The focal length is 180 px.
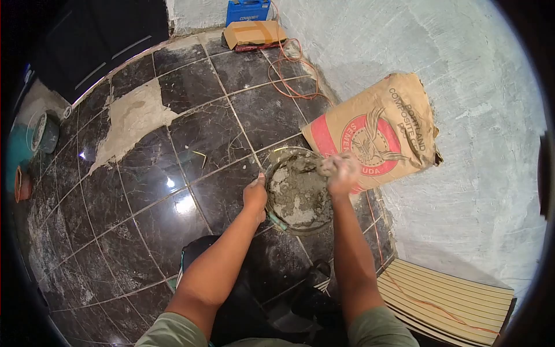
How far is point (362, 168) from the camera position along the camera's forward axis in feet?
1.985

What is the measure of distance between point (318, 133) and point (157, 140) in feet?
2.297

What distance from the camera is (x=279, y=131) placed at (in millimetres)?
801

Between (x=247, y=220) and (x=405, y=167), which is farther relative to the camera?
(x=405, y=167)

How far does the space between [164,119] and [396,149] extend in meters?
0.934

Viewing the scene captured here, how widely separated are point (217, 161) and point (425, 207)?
0.990m

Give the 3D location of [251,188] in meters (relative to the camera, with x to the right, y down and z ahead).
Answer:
(-0.073, 0.034, 0.468)

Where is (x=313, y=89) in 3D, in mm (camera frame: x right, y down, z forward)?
(194, -478, 899)

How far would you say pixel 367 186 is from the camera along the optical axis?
669mm

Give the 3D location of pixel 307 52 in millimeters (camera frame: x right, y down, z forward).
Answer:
(171, -743, 877)

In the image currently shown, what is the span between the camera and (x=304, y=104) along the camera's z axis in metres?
0.860

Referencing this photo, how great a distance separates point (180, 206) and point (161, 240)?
17.2 cm

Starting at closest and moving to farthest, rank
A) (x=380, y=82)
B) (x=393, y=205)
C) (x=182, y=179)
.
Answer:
(x=380, y=82), (x=182, y=179), (x=393, y=205)

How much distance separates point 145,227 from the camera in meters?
0.575

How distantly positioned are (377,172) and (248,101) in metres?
0.638

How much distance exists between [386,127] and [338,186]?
28.9 centimetres

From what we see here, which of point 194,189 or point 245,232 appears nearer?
point 245,232

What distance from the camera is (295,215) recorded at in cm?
59.8

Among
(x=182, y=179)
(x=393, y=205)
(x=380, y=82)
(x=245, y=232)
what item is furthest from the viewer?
(x=393, y=205)

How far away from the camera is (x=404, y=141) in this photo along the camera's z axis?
1.517 ft

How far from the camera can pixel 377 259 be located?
2.868 ft

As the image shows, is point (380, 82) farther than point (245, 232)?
Yes

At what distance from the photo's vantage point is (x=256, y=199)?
434 millimetres
